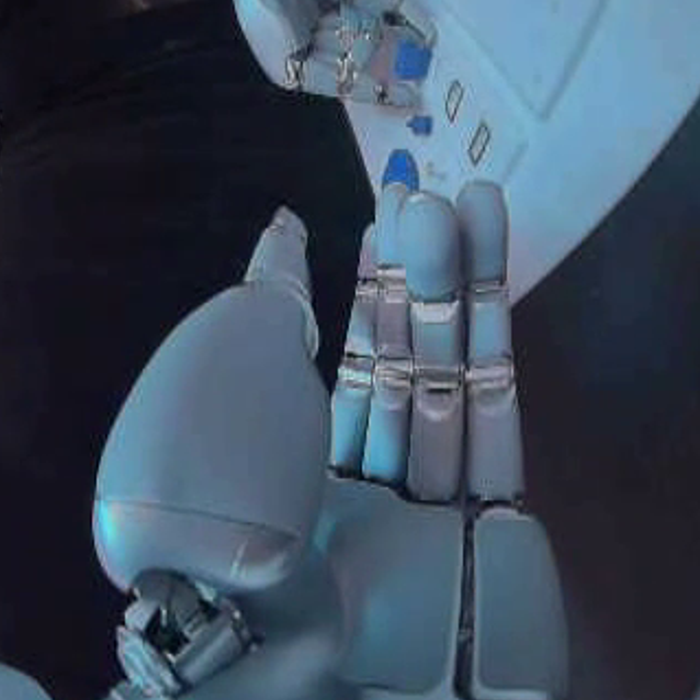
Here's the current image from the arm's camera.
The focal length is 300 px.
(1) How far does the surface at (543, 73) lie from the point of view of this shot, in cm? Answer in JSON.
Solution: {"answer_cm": 10.2}
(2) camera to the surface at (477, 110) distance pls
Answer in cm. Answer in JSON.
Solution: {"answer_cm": 15.7}
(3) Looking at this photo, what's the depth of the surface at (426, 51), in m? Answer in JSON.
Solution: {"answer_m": 0.178}
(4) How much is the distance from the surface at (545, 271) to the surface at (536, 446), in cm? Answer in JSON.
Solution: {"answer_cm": 9.7}
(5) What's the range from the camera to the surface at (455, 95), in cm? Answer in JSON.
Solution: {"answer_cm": 17.1}
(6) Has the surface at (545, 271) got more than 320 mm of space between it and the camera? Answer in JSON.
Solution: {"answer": false}
